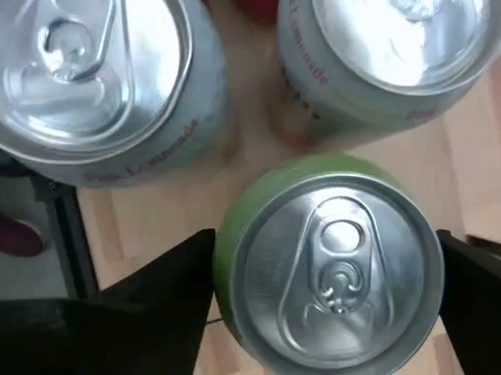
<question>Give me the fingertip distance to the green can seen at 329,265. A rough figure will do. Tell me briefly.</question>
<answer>1 inch, roughly.</answer>
